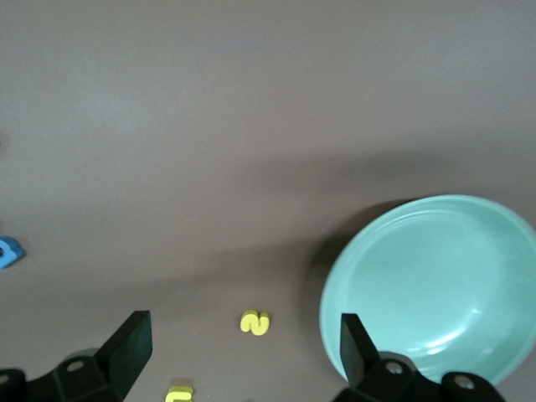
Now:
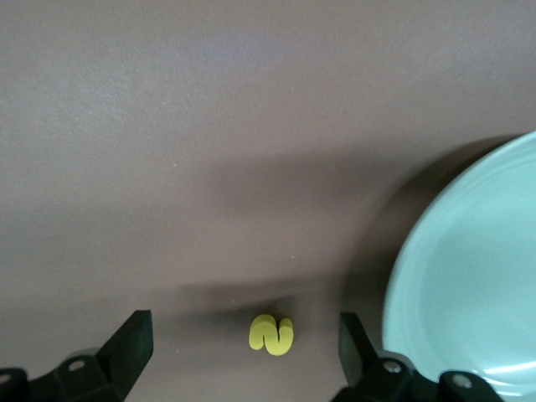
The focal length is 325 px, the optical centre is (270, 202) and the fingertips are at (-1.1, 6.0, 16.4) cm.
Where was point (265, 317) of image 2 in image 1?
[251, 311]
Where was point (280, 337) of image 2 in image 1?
[260, 323]
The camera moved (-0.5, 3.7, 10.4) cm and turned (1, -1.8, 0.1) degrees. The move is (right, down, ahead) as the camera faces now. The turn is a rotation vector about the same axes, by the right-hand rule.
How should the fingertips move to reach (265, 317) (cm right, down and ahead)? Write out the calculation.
In image 1: (251, 311)
Lens distortion: small
Corrected for the turn = (251, 311) rotated by (-1, 1.8, -0.1) degrees = (261, 317)
Parallax in x = 261 - 265 = -4 px, too small to triangulate
Estimated depth ≈ 18.5 cm
Right of the camera = (x - centre x) * depth / focal length = (265 - 270) * 18.5 / 325 = -0.3 cm
Down from the camera = (y - centre y) * depth / focal length = (317 - 202) * 18.5 / 325 = 6.5 cm
From the fingertips = (right, down, depth) - fingertips = (-0.3, 6.5, 18.5) - (-1.1, 6.0, 16.4) = (0.8, 0.5, 2.1) cm
Between the fingers? no
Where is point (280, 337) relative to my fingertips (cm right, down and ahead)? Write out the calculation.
In image 1: (260, 323)
Lens distortion: small, but the parallax is too slight for a reliable depth
Estimated depth ≈ 18.3 cm
Right of the camera = (x - centre x) * depth / focal length = (280 - 270) * 18.3 / 325 = 0.6 cm
Down from the camera = (y - centre y) * depth / focal length = (337 - 202) * 18.3 / 325 = 7.6 cm
From the fingertips = (right, down, depth) - fingertips = (0.6, 7.6, 18.3) - (-1.1, 6.0, 16.4) = (1.7, 1.6, 1.9) cm
Between the fingers? no
